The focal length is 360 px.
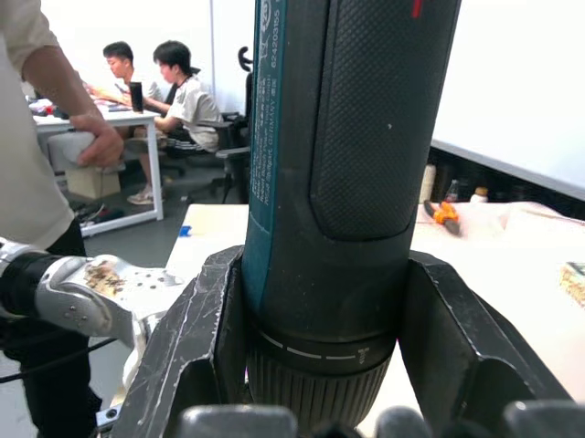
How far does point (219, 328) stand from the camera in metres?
0.061

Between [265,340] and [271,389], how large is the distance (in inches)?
0.57

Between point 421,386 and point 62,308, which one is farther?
point 62,308

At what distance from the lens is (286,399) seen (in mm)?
82

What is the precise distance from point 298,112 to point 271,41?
0.013 meters

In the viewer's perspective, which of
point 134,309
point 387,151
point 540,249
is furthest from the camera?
point 540,249

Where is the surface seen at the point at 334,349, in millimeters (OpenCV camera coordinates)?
(8, 27, 75)

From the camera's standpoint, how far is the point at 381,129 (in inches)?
2.39

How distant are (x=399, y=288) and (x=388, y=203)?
0.023 metres

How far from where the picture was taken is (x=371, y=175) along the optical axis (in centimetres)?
6.3

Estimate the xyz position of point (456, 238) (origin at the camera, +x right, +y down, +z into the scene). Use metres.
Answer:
(0.279, 0.033, 0.630)

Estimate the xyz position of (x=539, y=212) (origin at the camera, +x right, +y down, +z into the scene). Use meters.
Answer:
(0.413, -0.013, 0.611)

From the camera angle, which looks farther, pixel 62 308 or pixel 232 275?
pixel 62 308

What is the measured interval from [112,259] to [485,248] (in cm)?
55.5

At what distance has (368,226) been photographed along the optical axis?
66 millimetres

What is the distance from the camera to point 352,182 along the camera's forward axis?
0.062m

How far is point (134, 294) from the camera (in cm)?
27.3

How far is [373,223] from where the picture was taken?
0.066 meters

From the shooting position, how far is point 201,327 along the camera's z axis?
62 mm

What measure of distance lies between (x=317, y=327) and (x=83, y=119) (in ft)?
2.357

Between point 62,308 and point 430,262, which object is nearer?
point 430,262

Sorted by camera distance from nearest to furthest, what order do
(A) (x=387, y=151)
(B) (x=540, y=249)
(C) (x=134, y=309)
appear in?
(A) (x=387, y=151)
(C) (x=134, y=309)
(B) (x=540, y=249)

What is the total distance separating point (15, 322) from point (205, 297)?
36.1 centimetres
